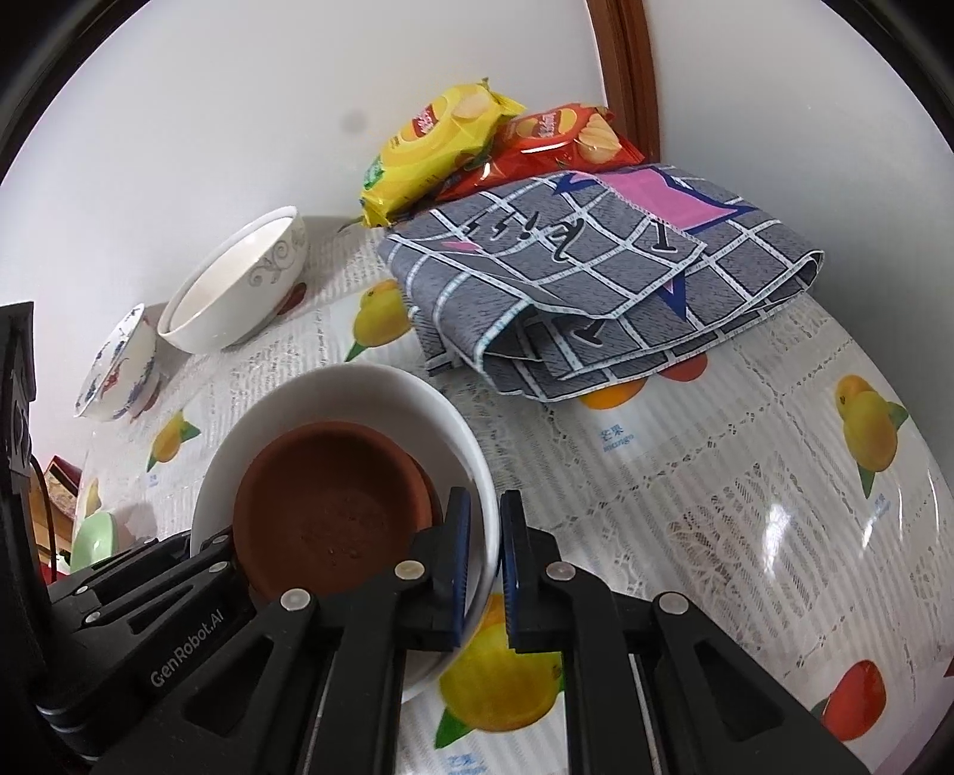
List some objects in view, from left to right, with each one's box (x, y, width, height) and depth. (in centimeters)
brown clay bowl: [233, 421, 207, 180], 12.5 cm
yellow chip bag: [361, 79, 163, 148], 25.8 cm
folded gray checkered cloth: [379, 165, 444, 236], 19.1 cm
red chip bag: [436, 103, 209, 99], 25.5 cm

